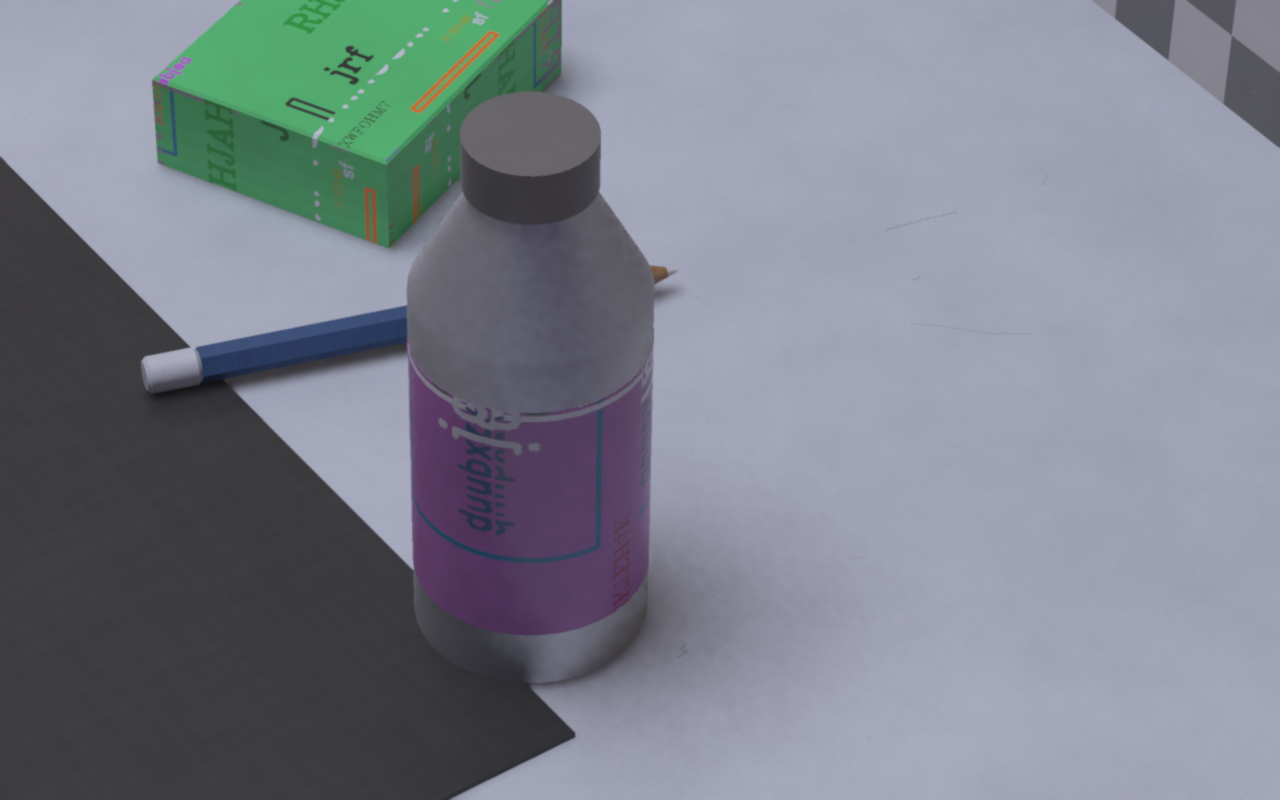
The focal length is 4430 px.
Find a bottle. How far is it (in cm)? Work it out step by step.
Pixel: (530, 404)
Edge pixels: (408, 387), (652, 387)
Size in the image = 652 - 408 = 244 px
True size ≈ 5.4 cm
Distance from the camera = focal length × true size / size in the image = 4430 × 5.4 / 244 = 98.0 cm
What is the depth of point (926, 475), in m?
1.067
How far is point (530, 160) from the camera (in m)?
0.934
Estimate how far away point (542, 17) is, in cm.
116.6
